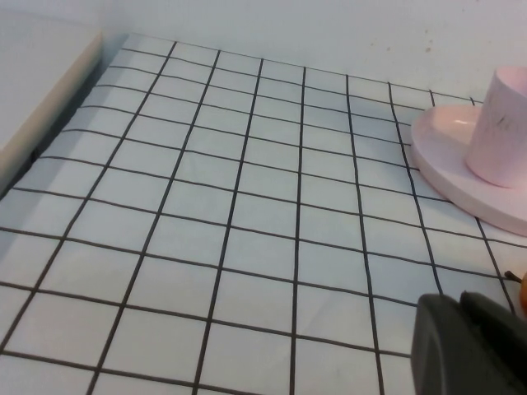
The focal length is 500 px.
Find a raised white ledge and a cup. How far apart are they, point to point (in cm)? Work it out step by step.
Raised white ledge: at (33, 91), depth ~ 43.7 cm
Cup: at (501, 127), depth ~ 41.3 cm
Difference across the image ~ 39.6 cm
Depth difference = 43.7 - 41.3 = 2.4 cm
Distance = sqrt(difference across the image**2 + depth difference**2) = sqrt(39.6**2 + 2.4**2) = 39.7 cm
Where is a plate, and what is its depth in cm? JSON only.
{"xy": [445, 157], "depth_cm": 47.4}
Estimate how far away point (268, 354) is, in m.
0.282
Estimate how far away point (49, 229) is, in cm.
32.2
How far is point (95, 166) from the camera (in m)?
0.378
